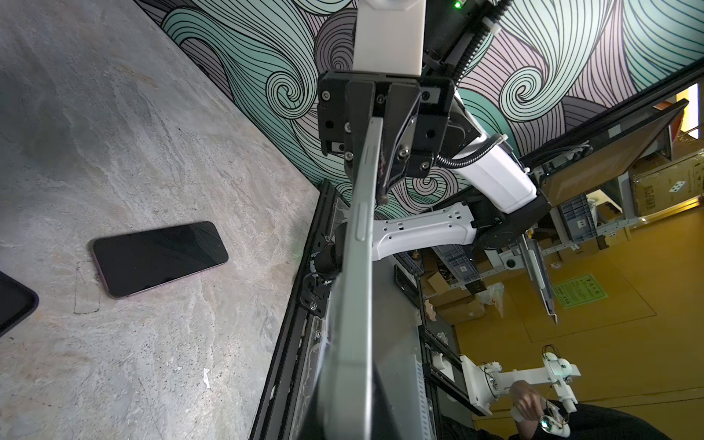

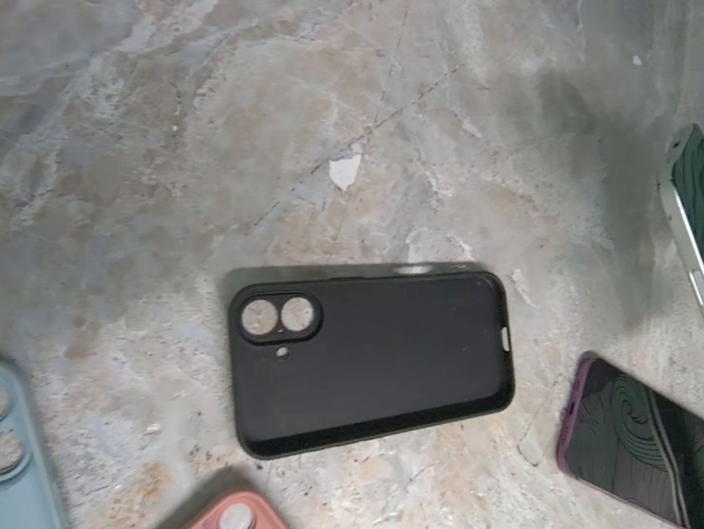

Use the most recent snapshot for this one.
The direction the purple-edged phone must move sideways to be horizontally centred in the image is left.
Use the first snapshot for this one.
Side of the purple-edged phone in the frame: left.
